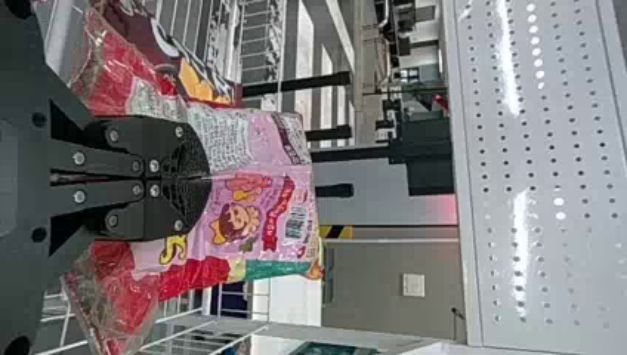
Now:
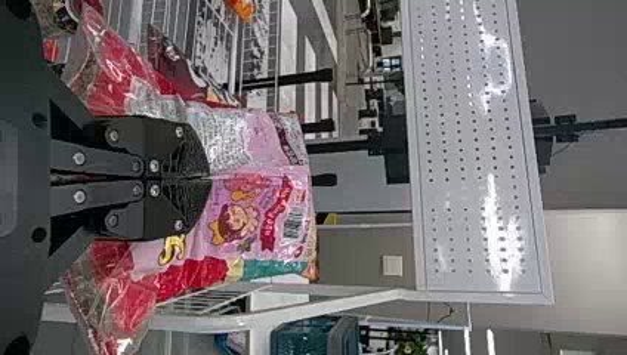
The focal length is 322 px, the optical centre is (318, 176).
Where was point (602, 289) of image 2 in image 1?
out of view
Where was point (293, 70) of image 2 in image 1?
[309, 78]
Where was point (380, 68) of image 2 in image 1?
[398, 79]
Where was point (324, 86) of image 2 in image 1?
[341, 91]
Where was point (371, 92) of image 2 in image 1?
[389, 102]
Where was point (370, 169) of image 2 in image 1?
[390, 178]
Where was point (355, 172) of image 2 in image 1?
[374, 182]
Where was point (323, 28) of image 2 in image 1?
[340, 38]
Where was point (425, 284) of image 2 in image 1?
[480, 338]
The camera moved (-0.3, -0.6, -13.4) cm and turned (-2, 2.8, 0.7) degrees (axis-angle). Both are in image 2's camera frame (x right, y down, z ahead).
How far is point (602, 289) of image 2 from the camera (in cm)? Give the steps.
In image 1: out of view, so can't triangulate
Depth by eye ~ 175.3 cm
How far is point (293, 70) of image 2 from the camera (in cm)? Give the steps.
In image 1: (309, 78)
Lens distortion: small
With the camera's turn undone = (309, 78) rotated by (2, -2.8, -0.7) degrees = (292, 66)
Disparity in y = 66 - 70 = -4 px, too small to triangulate
Depth by eye ~ 394.2 cm
